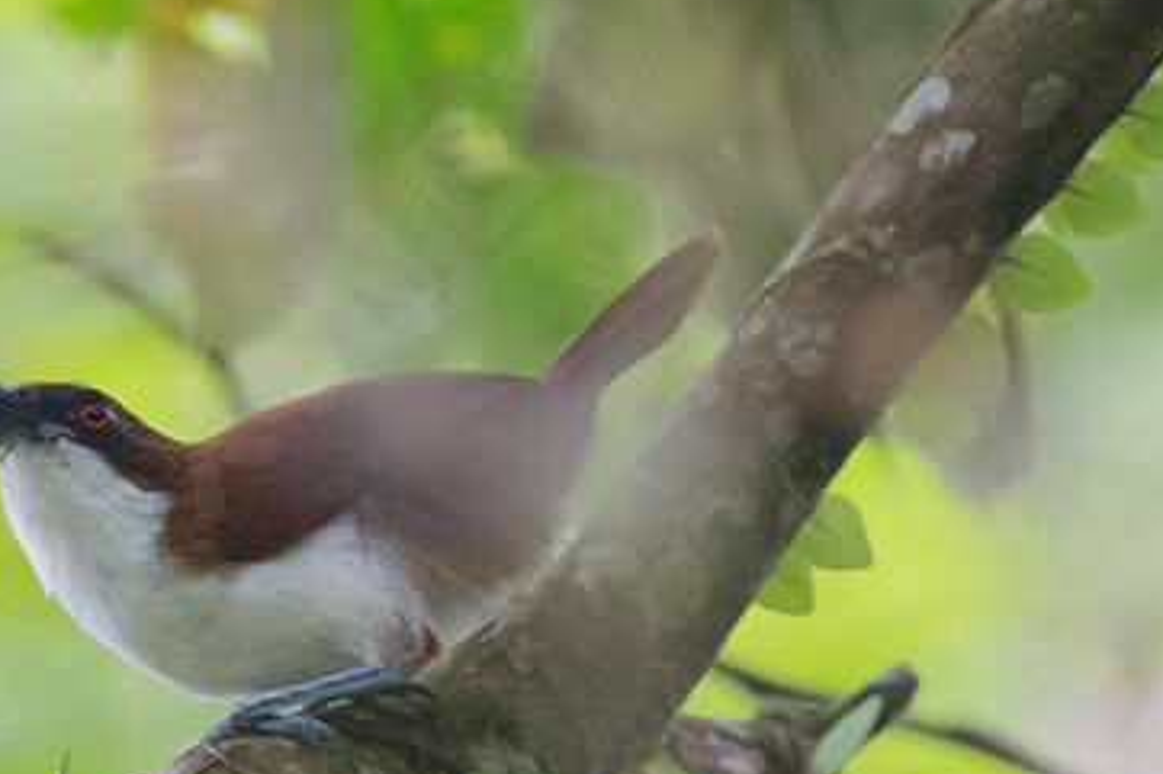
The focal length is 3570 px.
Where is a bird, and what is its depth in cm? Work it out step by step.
Position in the image: (313, 509)
Opposite edges: (43, 579), (692, 309)
Apparent size = sqrt((692 - 43)^2 + (579 - 309)^2) = 703 px
Real size ≈ 18.0 cm
Depth = focal length * real size / apparent size = 3570 * 18.0 / 703 = 91.4 cm
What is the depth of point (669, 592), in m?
0.760
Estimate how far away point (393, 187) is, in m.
1.004
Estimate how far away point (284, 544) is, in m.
0.927
